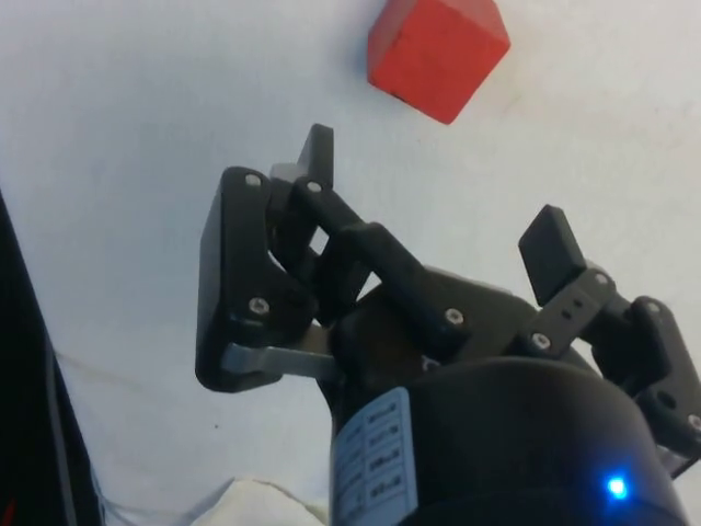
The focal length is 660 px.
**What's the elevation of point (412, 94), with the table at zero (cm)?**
5.1 cm

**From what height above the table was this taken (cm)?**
35.0 cm

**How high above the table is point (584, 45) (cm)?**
0.0 cm

